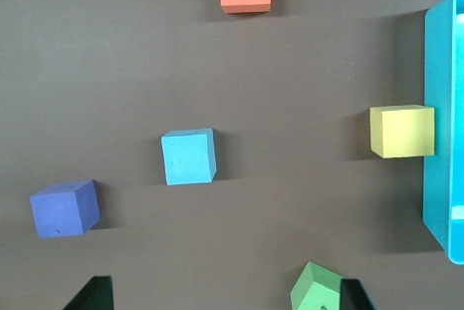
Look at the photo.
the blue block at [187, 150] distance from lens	484 mm.
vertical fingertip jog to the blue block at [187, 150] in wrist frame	19 mm up.
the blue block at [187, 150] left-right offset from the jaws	71 mm to the left.
